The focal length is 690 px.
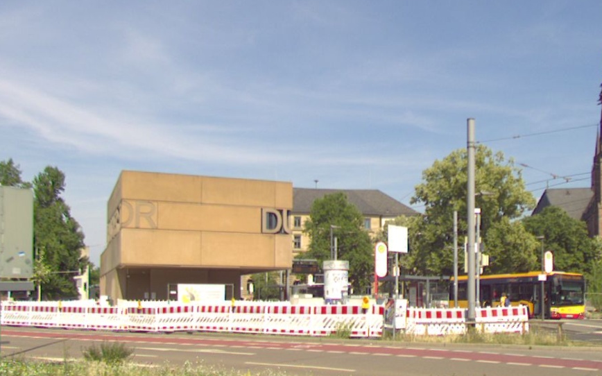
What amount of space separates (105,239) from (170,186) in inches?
507

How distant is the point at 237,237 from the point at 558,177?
18535 millimetres

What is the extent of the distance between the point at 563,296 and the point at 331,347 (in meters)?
26.4

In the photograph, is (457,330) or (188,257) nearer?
(457,330)

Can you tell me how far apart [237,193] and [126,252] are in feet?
21.4

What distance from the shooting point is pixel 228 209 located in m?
37.5

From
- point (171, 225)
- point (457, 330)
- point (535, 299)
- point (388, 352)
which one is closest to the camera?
point (388, 352)

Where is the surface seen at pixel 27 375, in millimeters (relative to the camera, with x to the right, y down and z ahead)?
(-4267, 2845, 10799)

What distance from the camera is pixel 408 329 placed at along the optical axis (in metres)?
19.9

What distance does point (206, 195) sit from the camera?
122 feet

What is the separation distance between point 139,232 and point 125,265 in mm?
1800

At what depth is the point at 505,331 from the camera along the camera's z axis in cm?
2082

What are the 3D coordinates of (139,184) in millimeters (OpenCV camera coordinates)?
(-8227, -74, 36198)

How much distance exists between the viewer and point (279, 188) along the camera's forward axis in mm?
38578

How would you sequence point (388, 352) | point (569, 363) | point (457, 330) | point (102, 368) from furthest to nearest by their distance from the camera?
point (457, 330)
point (388, 352)
point (569, 363)
point (102, 368)

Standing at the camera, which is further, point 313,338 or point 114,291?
point 114,291

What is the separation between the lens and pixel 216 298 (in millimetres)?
37207

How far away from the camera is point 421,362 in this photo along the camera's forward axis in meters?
14.6

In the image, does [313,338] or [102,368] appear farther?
[313,338]

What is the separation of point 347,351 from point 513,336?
5.49 meters

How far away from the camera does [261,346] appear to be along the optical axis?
1998cm

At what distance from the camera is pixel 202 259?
36640 mm

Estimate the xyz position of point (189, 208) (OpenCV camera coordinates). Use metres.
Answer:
(-5.83, 1.09, 36.83)
